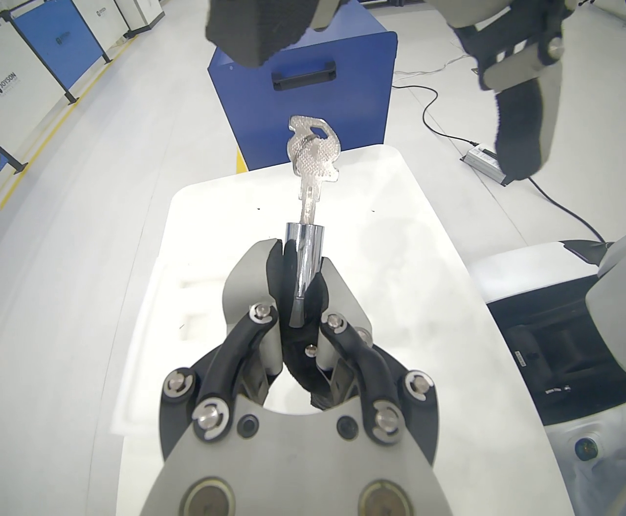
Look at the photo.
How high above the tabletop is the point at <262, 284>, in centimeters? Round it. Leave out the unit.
30
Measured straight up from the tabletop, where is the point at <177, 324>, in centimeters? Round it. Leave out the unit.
3
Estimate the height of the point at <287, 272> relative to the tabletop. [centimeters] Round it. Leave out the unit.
29
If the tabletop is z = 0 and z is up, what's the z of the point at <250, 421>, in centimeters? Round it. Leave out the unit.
32
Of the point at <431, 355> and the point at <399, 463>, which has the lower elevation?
point at <431, 355>
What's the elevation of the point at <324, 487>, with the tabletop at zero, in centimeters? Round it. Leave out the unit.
32
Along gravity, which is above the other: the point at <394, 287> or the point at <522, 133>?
point at <522, 133>
